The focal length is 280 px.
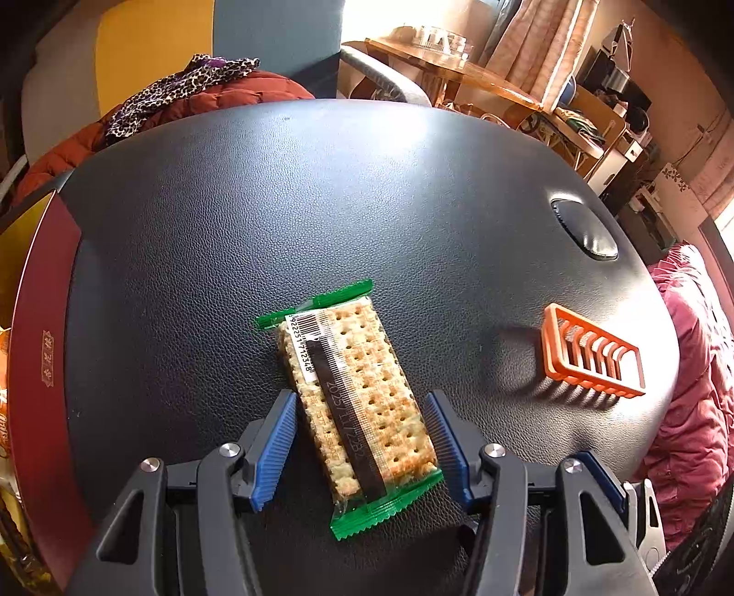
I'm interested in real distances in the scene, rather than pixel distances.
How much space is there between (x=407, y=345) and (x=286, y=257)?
90 mm

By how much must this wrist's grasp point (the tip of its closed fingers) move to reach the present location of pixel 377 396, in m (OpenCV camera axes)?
(0.008, -0.001, -0.010)

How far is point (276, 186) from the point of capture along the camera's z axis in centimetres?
19.6

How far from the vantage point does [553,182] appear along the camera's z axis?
1.055 feet

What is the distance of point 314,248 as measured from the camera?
17.4 cm

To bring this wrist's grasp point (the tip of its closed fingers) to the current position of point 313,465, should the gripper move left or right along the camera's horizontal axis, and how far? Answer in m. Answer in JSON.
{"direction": "left", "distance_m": 0.022}

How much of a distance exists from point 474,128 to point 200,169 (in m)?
0.384

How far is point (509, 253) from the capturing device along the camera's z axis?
8.31 inches

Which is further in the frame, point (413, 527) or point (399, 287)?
point (399, 287)

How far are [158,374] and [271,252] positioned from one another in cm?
10.0

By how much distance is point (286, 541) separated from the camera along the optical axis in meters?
0.098

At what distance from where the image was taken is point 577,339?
6.72 inches

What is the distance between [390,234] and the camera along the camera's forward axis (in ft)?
0.629

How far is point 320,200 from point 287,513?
0.658ft

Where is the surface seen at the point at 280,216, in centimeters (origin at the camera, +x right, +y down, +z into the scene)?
(-5.6, -7.3, 18.2)

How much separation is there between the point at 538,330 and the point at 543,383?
0.135ft

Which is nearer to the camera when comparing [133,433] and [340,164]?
[133,433]

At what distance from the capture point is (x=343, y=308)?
13.8 cm

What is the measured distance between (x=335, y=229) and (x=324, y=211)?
0.020m

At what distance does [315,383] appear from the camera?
121 millimetres

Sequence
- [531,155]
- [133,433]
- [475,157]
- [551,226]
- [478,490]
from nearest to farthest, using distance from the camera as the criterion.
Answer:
[478,490]
[133,433]
[551,226]
[475,157]
[531,155]

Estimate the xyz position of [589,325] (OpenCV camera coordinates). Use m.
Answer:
(0.172, 0.004, 0.161)

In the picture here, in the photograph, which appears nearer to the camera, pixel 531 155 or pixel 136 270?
pixel 136 270

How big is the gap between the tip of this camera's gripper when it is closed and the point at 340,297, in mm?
49

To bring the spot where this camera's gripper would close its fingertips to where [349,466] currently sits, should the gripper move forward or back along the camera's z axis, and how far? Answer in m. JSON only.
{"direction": "back", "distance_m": 0.026}

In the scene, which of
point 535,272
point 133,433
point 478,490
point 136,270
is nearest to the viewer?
point 478,490

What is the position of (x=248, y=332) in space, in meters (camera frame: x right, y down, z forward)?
(-0.060, 0.006, 0.142)
